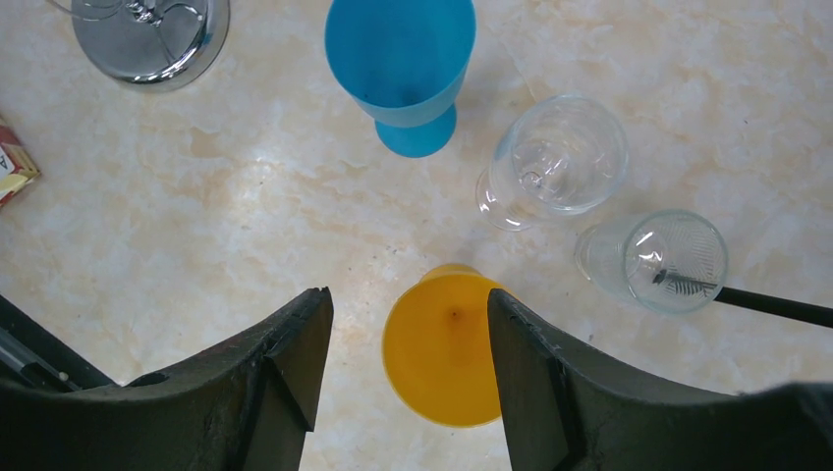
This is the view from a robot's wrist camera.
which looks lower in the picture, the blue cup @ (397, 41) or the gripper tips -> the gripper tips
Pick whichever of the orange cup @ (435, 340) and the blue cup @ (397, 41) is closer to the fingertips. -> orange cup
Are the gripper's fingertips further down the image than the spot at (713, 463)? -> no
